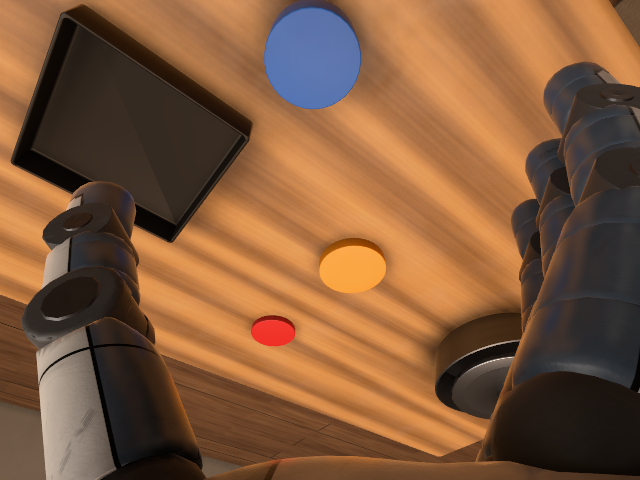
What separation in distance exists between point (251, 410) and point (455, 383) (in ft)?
6.83

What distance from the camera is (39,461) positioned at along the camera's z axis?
216.2cm

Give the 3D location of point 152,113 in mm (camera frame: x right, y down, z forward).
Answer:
(-134, -101, 318)

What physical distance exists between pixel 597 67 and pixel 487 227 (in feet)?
1.03

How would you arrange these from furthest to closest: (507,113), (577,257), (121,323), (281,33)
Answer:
(507,113), (281,33), (121,323), (577,257)

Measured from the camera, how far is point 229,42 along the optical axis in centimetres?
28.8

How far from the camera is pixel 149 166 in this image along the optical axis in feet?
1.15

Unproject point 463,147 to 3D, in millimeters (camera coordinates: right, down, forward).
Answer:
(125, -80, 345)

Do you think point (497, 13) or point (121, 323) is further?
point (497, 13)

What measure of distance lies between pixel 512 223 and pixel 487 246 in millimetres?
300

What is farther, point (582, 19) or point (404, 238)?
point (404, 238)

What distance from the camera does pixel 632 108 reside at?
85 millimetres

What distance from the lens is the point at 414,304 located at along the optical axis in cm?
48.2

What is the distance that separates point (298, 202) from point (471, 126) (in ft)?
0.55

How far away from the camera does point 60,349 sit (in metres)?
0.08

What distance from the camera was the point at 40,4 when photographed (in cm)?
27.1

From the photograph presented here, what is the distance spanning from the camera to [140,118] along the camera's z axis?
1.052ft

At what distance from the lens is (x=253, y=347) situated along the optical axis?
53.6 cm

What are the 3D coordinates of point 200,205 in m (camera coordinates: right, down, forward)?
(-0.105, -0.030, 0.349)

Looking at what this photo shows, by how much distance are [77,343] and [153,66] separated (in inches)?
10.03

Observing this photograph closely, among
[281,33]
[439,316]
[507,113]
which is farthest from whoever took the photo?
[439,316]

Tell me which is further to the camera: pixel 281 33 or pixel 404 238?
pixel 404 238

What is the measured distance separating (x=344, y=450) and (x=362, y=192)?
2764mm
